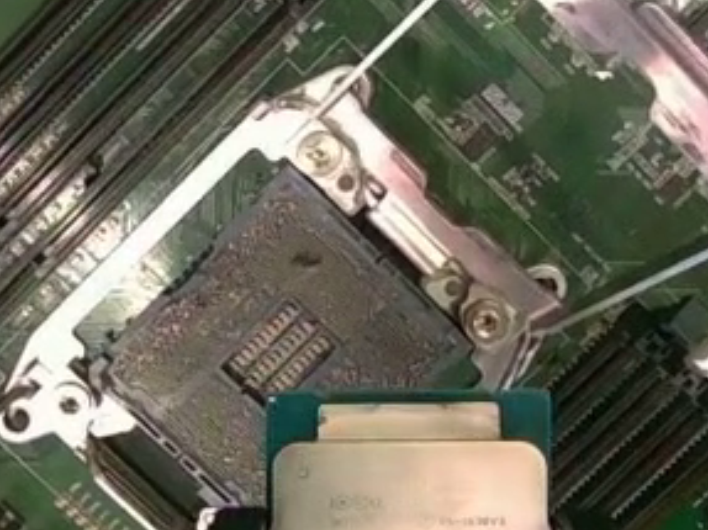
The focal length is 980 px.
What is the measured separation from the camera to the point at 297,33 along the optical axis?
0.188m

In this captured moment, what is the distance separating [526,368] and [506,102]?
0.176 ft

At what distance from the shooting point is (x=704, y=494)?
0.647 ft

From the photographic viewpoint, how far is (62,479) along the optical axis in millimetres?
204

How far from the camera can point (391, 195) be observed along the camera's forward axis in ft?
0.612

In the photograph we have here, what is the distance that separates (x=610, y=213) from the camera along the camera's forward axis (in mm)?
196

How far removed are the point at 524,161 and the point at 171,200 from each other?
70mm

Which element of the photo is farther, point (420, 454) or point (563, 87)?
point (563, 87)

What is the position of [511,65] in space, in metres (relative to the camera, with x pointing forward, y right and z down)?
(0.190, 0.031, -0.039)

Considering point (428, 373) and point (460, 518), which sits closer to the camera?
point (460, 518)

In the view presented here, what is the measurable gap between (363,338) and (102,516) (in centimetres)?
6.5

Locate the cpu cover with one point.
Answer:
[640,57]

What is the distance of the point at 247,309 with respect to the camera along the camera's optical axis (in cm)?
19.5

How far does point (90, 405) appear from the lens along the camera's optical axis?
7.67 inches

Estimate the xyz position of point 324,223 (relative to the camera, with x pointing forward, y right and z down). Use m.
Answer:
(0.192, -0.006, -0.008)

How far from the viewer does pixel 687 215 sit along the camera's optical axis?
0.197m

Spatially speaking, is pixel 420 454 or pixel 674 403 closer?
pixel 420 454

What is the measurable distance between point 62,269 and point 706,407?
13.0 centimetres
